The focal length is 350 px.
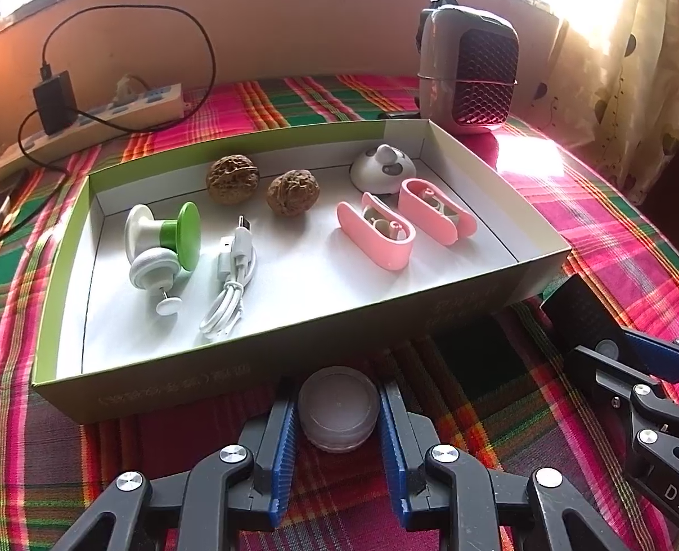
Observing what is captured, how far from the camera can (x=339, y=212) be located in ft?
0.61

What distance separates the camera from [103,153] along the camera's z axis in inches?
10.56

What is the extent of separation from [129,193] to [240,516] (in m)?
0.20

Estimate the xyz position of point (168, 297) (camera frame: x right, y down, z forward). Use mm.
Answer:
(-81, 9, 151)

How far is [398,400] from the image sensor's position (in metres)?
0.10

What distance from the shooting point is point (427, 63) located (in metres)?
0.26

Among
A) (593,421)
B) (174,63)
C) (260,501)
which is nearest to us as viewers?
(260,501)

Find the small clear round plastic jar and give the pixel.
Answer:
[338, 415]

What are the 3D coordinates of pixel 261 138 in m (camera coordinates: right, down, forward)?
(-0.048, -0.087, 0.201)

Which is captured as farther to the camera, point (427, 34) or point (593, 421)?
point (427, 34)

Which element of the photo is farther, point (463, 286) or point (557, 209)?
point (557, 209)

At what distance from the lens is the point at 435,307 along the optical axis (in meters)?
0.13

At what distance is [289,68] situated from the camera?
1.413 ft

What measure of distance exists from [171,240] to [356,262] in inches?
3.61

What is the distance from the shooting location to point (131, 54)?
32.8 centimetres

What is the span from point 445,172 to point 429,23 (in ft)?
0.49

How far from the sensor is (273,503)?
0.07 meters

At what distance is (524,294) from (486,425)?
0.07 m
